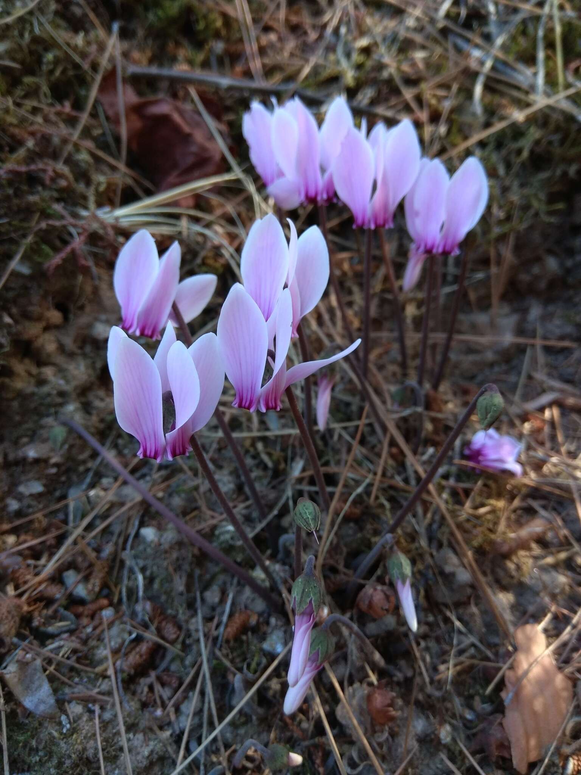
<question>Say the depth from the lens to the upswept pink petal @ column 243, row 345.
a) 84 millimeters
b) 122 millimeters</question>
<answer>b</answer>
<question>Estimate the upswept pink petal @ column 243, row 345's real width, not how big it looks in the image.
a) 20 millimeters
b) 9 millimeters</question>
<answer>b</answer>
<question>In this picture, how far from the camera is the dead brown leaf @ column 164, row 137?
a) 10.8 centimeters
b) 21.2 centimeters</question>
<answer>b</answer>
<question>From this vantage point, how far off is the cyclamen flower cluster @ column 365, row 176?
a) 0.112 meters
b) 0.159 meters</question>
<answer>b</answer>
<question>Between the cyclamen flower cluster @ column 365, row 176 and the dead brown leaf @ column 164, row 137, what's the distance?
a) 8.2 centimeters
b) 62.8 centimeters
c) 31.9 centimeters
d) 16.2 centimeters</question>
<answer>a</answer>
